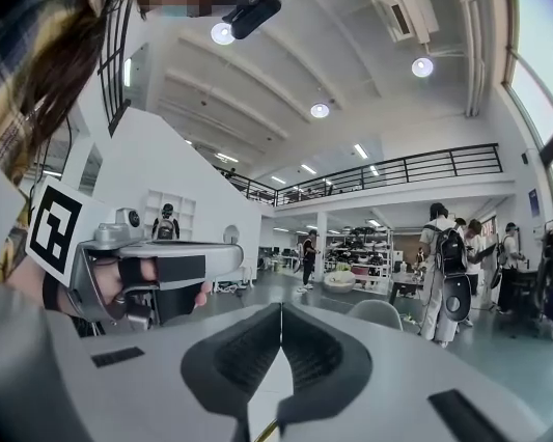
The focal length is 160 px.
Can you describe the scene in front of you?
I'm looking across a table in a large, bright indoor workspace with a high ceiling and a railed upper level. A person's hand is in a handheld device on the left, and several people are standing further back in the room. Dark gripper jaws are in view at the bottom.
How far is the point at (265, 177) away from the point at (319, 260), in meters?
5.58 m
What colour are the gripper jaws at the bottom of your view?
Black
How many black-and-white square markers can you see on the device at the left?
One
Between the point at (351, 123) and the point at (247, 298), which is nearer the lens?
the point at (247, 298)
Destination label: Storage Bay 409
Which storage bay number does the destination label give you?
The label gives storage bay 409.
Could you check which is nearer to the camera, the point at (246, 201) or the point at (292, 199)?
the point at (246, 201)
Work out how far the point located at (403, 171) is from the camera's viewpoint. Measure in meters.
3.36 m
